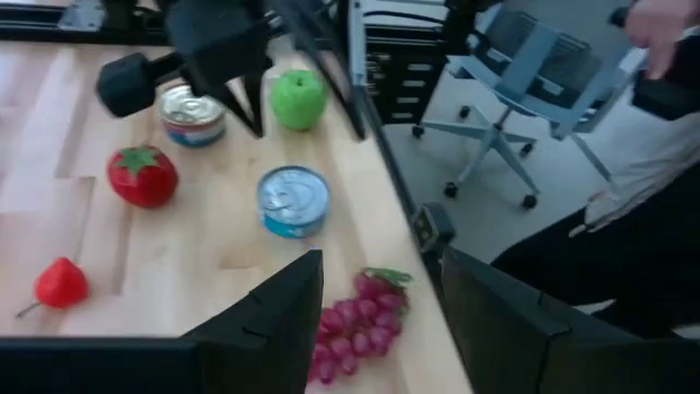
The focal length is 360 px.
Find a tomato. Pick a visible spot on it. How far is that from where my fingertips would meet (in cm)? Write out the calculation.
Where the fingertips would meet: at (385, 262), depth ≈ 11.0 cm
Tomato: at (143, 176), depth ≈ 36.0 cm
Forward = object depth − fingertip depth = 36.0 − 11.0 = 25.0 cm
Right of the fingertips ≈ -22.4 cm
Down from the fingertips ≈ -4.3 cm
Distance = √(forward² + right² + down²) = √(25.0² + (-22.4)² + (-4.3)²) = 33.8 cm
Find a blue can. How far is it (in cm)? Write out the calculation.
Location: (292, 201)
Edge pixels: (258, 201), (329, 201)
Apparent size = 329 − 258 = 71 px
True size ≈ 8.0 cm
Distance from the camera = focal length × true size / apparent size = 360 × 8.0 / 71 = 40.6 cm
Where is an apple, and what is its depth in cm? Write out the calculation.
Location: (300, 99)
Edge pixels: (297, 70), (301, 130)
Apparent size = √((301 − 297)² + (130 − 70)²) = 60 px
True size ≈ 8.1 cm
Distance from the camera = focal length × true size / apparent size = 360 × 8.1 / 60 = 48.6 cm
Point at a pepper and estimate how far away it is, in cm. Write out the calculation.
Location: (62, 284)
Edge pixels: (36, 280), (64, 309)
Apparent size = √((64 − 36)² + (309 − 280)²) = 40 px
True size ≈ 3.4 cm
Distance from the camera = focal length × true size / apparent size = 360 × 3.4 / 40 = 30.6 cm
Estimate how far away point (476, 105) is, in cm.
200.8
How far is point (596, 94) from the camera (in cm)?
120.7
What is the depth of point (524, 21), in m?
1.225
